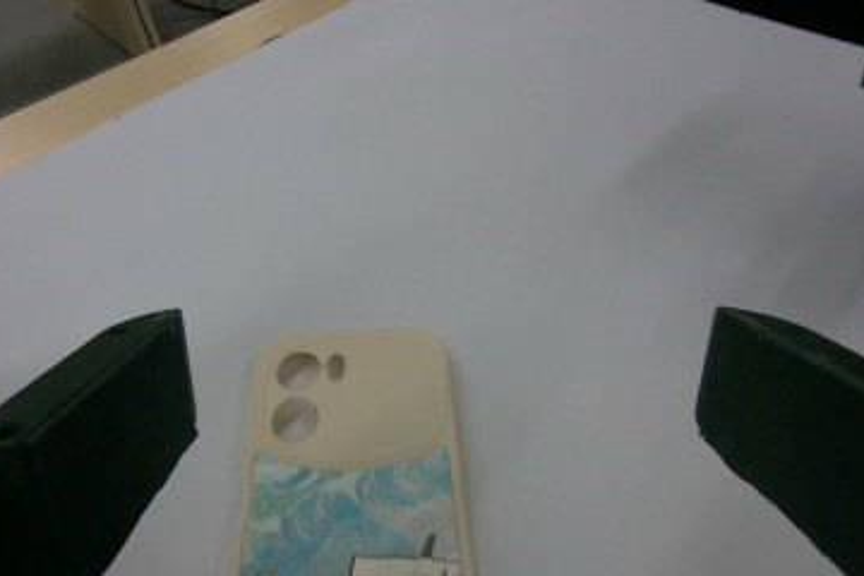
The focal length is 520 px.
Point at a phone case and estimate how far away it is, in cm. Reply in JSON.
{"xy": [358, 462], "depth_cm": 19.9}
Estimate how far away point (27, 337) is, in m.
0.239
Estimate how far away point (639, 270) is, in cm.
26.3
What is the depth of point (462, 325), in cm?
24.3
